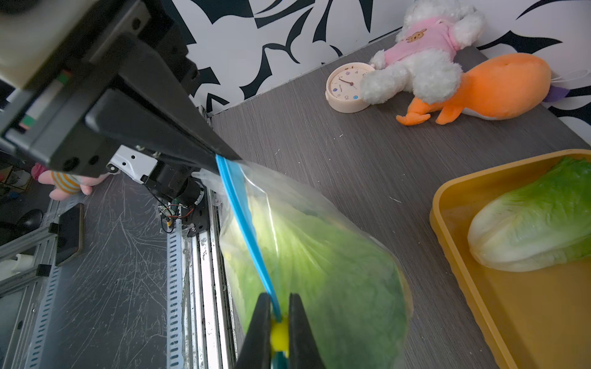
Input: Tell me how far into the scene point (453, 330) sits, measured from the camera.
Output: 31.3cm.
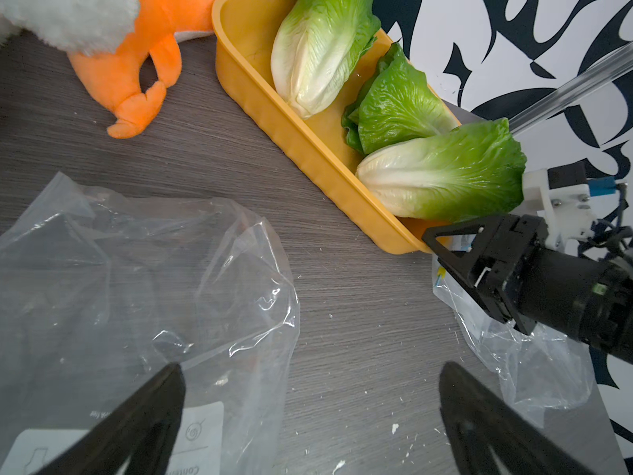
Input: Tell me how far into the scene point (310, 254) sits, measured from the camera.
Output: 30.2cm.
